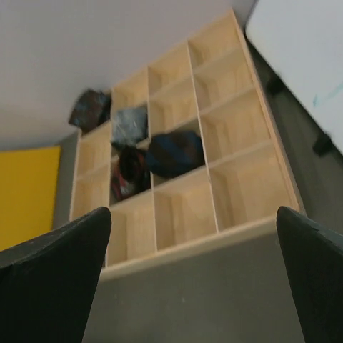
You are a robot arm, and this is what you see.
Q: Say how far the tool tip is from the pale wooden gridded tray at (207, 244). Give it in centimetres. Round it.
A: The gap is 27 cm.
